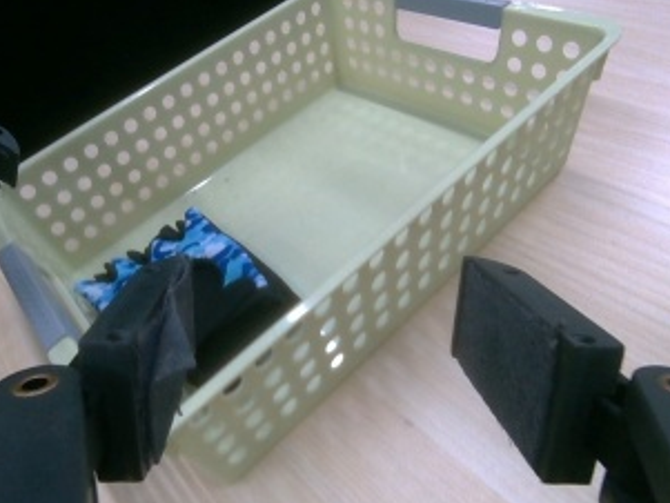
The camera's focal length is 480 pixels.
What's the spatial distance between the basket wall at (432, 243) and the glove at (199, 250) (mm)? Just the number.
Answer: 133
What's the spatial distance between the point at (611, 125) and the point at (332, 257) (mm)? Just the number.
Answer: 195
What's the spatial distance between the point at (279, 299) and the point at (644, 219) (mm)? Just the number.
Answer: 197
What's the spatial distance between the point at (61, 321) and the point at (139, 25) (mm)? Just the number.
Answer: 894
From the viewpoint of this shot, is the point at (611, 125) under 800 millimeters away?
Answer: yep
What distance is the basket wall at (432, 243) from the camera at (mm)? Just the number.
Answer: 226
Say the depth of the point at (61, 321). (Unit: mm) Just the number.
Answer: 187
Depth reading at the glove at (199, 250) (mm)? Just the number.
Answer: 276
